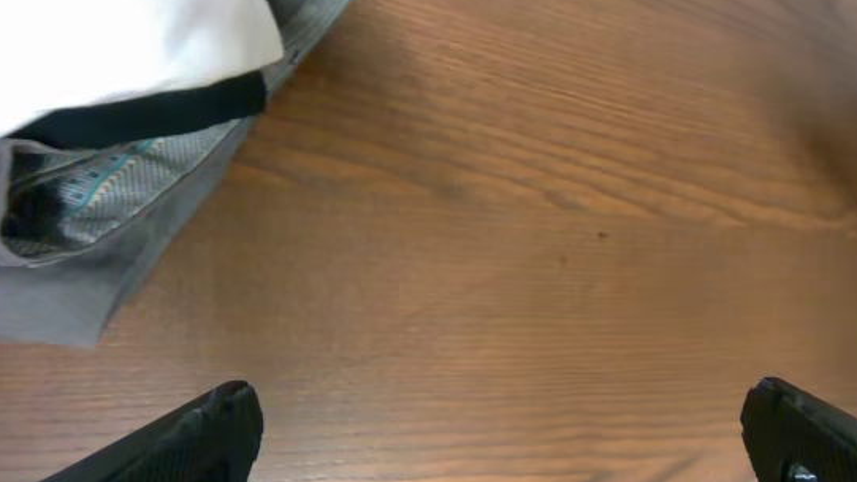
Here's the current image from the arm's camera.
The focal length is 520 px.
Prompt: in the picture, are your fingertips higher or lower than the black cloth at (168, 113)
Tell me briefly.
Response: The fingertips are lower in the picture.

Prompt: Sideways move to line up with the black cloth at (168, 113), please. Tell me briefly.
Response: Just about 12.9 cm to the left.

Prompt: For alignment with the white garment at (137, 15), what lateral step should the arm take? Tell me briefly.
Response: About 11.5 cm to the left, I think.

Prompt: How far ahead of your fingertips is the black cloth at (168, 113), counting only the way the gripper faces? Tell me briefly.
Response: 12.5 cm along the approach axis.

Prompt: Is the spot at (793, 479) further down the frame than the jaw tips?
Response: Yes.

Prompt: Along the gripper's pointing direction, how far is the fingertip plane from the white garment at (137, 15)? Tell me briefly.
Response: 10.2 cm or so.

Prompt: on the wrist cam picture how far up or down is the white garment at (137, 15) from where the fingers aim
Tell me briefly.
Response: Target offset 6.1 cm up.

